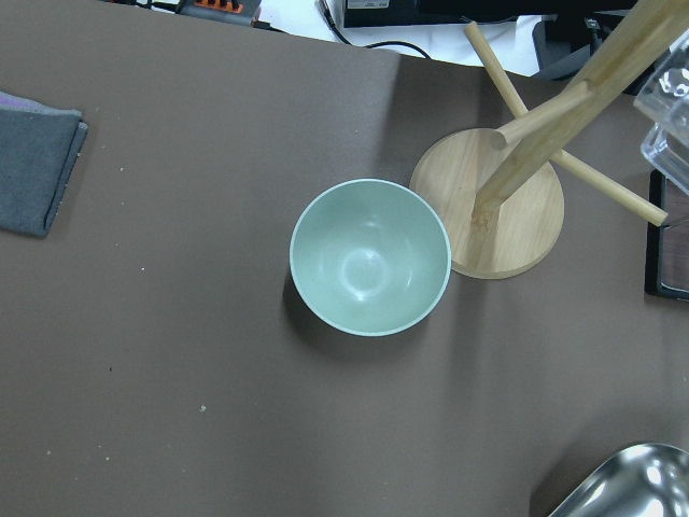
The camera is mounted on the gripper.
Input: Does the point at (550, 369) appear closer to the camera than the point at (521, 60) in this picture? Write 1 for yes and 0 for no.
Output: 1
Input: As seen in the photo, which lies farther from the camera: the point at (478, 425) or the point at (205, 81)?
Output: The point at (205, 81).
Input: distance the point at (292, 418) and the point at (478, 425)
Output: About 16.4cm.
